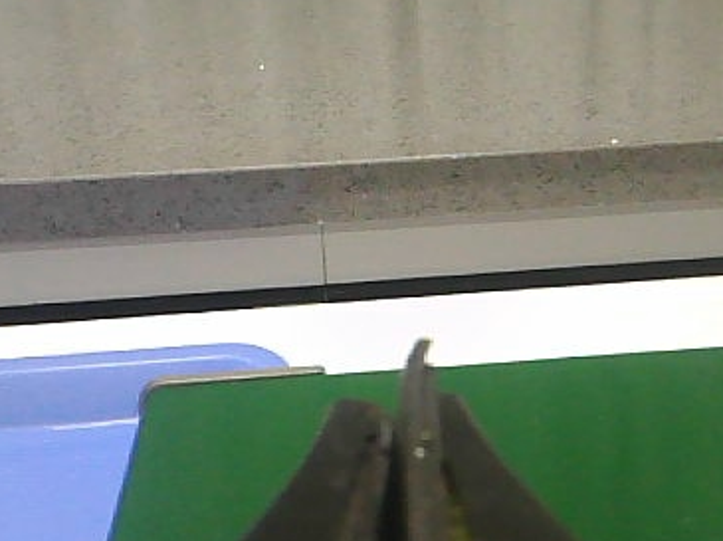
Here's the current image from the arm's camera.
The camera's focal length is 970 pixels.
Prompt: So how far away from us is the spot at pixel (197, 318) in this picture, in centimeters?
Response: About 60.5 cm.

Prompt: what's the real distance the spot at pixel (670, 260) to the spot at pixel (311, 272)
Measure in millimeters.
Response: About 229 mm.

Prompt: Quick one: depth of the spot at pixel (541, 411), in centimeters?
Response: About 39.5 cm.

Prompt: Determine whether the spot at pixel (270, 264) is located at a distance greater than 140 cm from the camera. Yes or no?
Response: No.

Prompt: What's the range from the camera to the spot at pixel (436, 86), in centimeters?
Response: About 68.1 cm.

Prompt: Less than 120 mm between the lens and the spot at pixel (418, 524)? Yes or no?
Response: Yes.

